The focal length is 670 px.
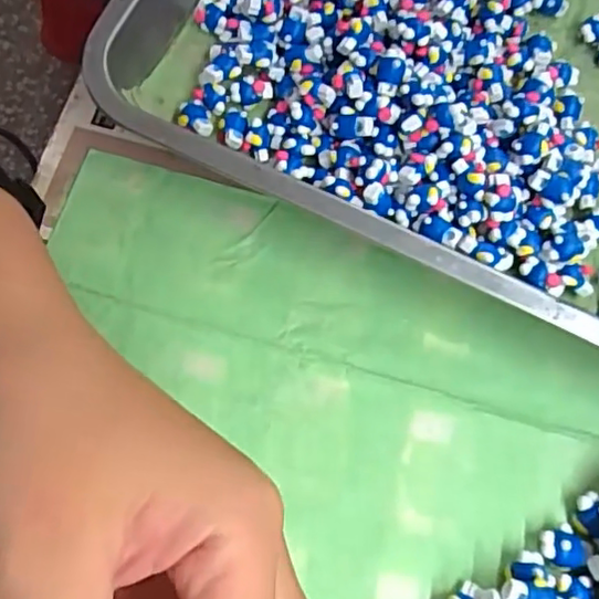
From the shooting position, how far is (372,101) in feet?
1.049

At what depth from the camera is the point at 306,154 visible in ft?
1.094

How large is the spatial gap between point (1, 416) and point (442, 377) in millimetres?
215

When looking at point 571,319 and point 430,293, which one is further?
point 430,293

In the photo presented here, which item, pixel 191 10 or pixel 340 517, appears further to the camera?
pixel 191 10

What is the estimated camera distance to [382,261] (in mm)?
335

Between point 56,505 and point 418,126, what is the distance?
9.67 inches

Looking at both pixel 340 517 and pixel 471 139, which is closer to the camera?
pixel 340 517

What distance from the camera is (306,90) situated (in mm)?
325

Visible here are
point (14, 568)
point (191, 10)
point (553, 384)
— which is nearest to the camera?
point (14, 568)

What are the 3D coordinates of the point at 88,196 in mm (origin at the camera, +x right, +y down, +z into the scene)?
(-105, -52, 321)

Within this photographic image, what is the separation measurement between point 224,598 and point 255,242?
8.04 inches

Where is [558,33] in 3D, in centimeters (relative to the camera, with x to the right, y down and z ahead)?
(14.6, -15.3, 38.1)

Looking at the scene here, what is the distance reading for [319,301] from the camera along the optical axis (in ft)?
1.049

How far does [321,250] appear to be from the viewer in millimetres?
331

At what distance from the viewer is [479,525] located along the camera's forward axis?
0.300 metres

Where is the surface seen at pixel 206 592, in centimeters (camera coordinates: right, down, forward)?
(-2.0, 5.9, 14.5)

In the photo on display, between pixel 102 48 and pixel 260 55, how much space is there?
0.263 ft

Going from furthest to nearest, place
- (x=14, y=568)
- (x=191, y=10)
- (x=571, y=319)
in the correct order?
(x=191, y=10)
(x=571, y=319)
(x=14, y=568)

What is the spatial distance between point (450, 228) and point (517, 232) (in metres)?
0.032

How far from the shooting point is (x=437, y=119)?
32.5cm

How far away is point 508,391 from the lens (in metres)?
0.319

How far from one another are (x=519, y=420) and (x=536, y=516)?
0.039 metres
